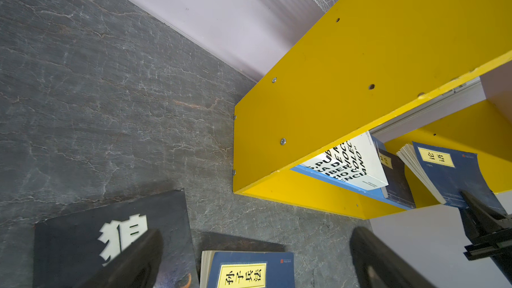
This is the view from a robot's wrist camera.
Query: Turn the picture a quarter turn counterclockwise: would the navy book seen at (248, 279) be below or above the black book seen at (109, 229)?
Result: above
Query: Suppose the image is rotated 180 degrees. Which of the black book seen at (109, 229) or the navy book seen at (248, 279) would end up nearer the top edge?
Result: the navy book
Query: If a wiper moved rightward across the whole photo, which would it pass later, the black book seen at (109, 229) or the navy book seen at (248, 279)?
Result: the navy book
